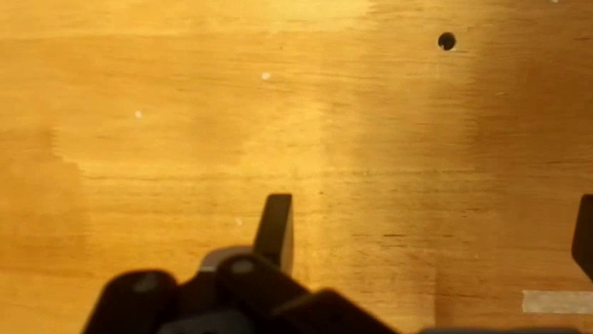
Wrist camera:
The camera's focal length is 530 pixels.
depth of point (54, 49)

0.349 m

From where this photo was taken, how far away is point (465, 272)?

0.290 m

Quick one: depth of point (483, 51)?

0.273 m

